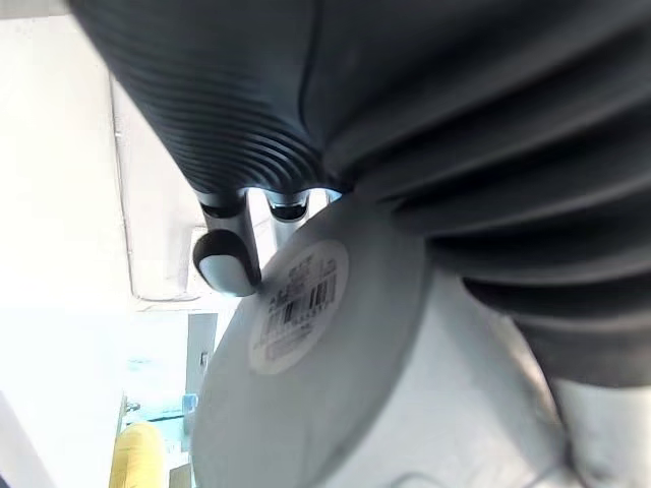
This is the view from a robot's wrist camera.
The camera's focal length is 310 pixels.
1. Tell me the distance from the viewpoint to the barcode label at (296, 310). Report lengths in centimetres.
9 centimetres
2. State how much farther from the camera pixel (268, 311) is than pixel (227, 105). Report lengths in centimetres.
4 centimetres
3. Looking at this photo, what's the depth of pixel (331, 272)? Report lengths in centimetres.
9 centimetres
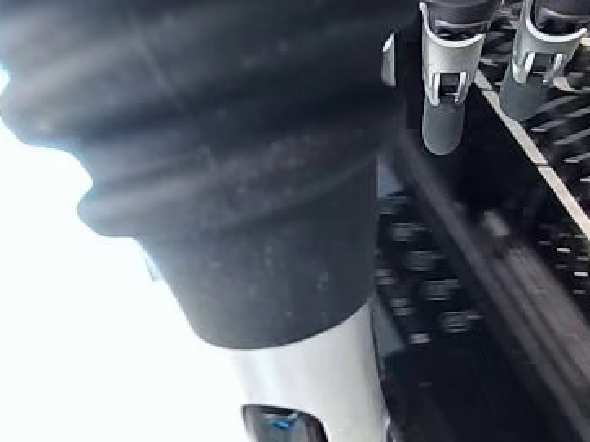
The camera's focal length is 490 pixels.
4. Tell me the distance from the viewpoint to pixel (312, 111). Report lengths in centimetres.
6 centimetres
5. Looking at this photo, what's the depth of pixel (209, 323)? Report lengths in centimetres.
7 centimetres
